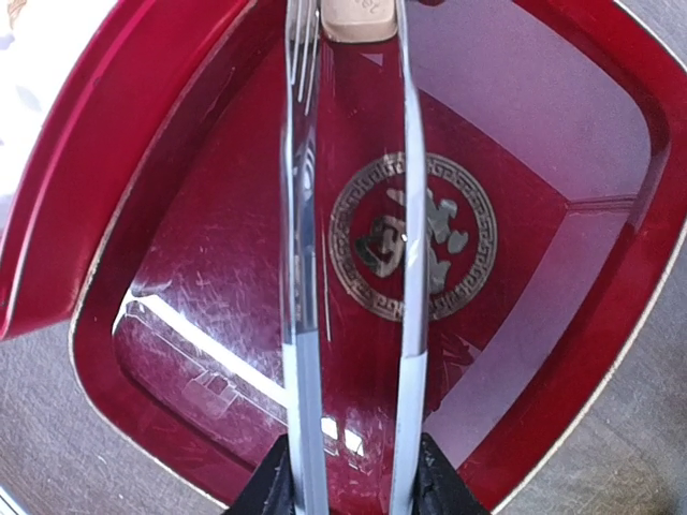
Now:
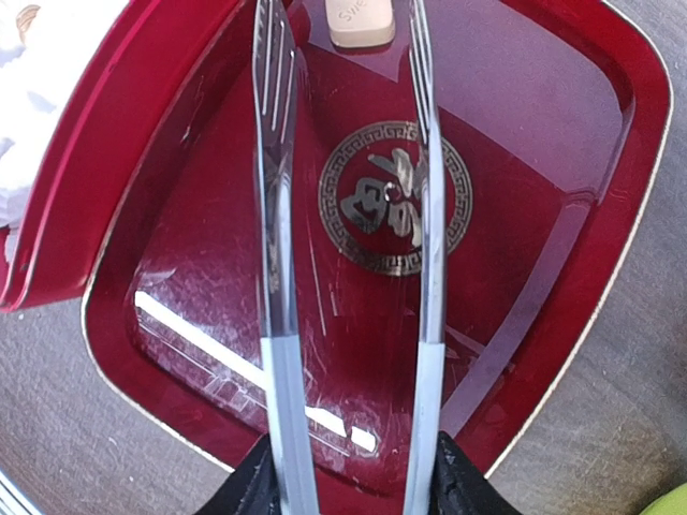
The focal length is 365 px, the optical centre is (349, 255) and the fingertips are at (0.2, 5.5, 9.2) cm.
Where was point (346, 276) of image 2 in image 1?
[356, 324]
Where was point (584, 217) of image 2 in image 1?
[608, 249]
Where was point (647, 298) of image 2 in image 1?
[659, 349]
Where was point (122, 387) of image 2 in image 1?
[112, 418]
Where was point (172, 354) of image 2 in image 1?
[165, 381]
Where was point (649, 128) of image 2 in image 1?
out of view
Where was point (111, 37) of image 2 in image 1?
[105, 29]
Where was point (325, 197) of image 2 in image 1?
[337, 234]
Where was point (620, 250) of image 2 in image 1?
[648, 298]
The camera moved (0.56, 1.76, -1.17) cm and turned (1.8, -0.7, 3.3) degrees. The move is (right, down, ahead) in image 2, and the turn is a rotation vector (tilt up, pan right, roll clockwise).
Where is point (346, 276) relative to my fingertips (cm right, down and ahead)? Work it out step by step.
Same point in image 1: (356, 324)
Lens distortion: small
Without the rotation = (356, 324) rotated by (-1.8, 0.7, -3.3) degrees = (365, 335)
Parallax in y = 335 − 276 = 59 px
Pixels from centre = 335 − 255 = 80 px
Depth = (focal length × move down − pixels from centre × move ahead) / parallax = (365 × 1.76 − 80 × (-1.17)) / 59 = (642.4 − (-93.6)) / 59 = 736 / 59 = 12.5 cm
Right of the camera = (x − centre x) × depth / focal length = (346 − 349) × 12.5 / 365 = -0.1 cm
Down from the camera = (y − centre y) × depth / focal length = (276 − 255) × 12.5 / 365 = 0.7 cm
Offset = (right, down, depth) − fingertips = (-0.1, 0.7, 12.5) − (0.2, 5.5, 9.2) = (-0.3, -4.8, 3.3) cm
Would the fingertips close on that exact spot? no
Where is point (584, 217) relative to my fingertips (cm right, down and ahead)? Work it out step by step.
Same point in image 1: (608, 249)
Lens distortion: too large to triangulate
Depth by eye ≈ 12.4 cm
Right of the camera ≈ 9.4 cm
Down from the camera ≈ -1.5 cm
Offset = (right, down, depth) − fingertips = (9.4, -1.5, 12.4) − (0.2, 5.5, 9.2) = (9.2, -7.0, 3.2) cm
Would the fingertips close on that exact spot? no
